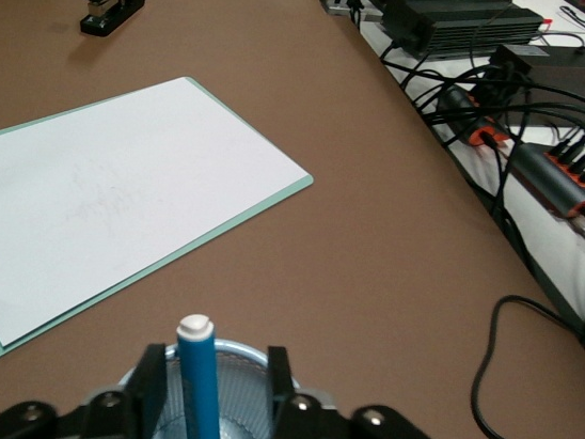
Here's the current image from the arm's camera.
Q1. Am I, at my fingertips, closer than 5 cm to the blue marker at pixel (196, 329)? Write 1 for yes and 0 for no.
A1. 1

